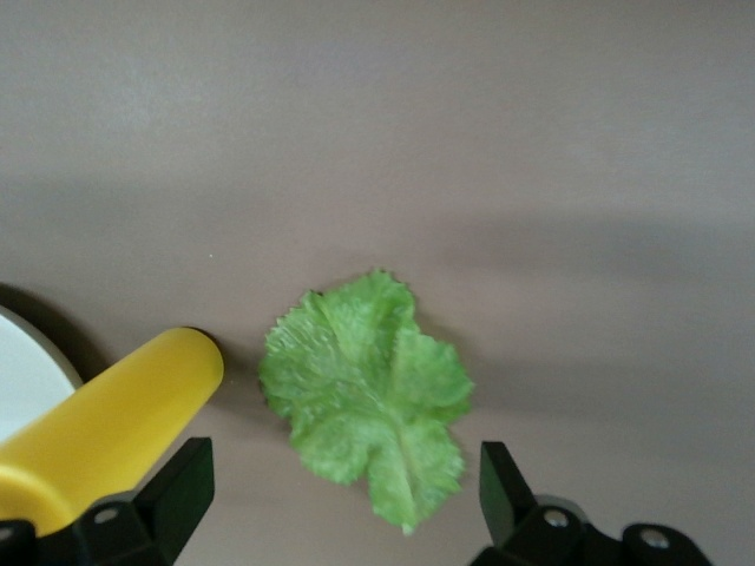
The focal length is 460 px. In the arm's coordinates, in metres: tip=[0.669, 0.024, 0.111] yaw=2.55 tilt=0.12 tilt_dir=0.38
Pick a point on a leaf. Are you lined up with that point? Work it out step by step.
Leaf: at (368, 389)
Going straight down, the gripper lands at: (371, 351)
Error right in the picture ≈ -0.003 m
Error up in the picture ≈ -0.025 m
Picture right, in the arm's axes = (cos(yaw), sin(yaw)) = (cos(2.55), sin(2.55)) = (-0.830, 0.558)
Picture up, in the arm's axes = (-sin(yaw), cos(yaw)) = (-0.558, -0.830)
Move = error right * picture right + error up * picture up = -0.003 * (-0.830, 0.558) + (-0.025) * (-0.558, -0.830) = (0.016, 0.019) m
Goal = tip + move = (0.669, 0.024) + (0.016, 0.019) = (0.685, 0.043) m
Length of the move = sqrt(0.016^2 + 0.019^2) = 0.025 m
Lined up (within 0.02 m)? 0.025 >= 0.02, so no
